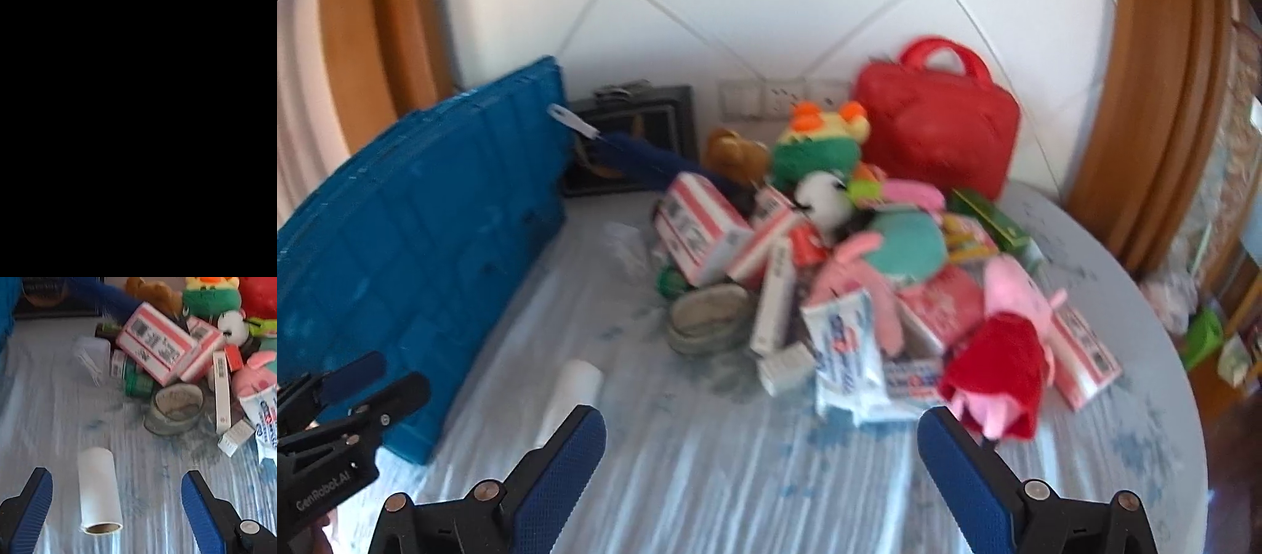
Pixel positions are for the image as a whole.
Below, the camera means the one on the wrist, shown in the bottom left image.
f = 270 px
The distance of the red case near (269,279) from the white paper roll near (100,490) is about 64.1 cm.
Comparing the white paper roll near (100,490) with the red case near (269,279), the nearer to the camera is the white paper roll.
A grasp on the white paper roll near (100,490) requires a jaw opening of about 4.7 cm.
